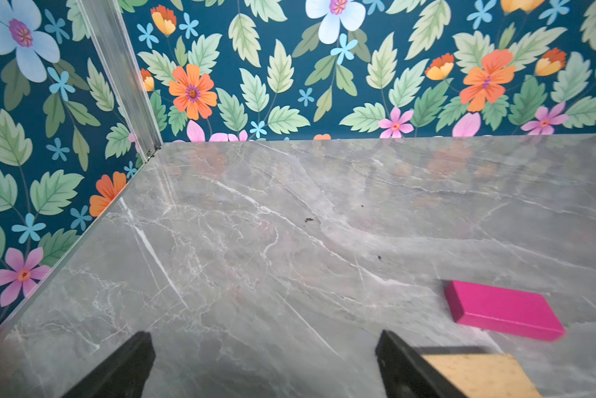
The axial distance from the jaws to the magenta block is 6 cm.
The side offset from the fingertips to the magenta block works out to 18 cm to the right.
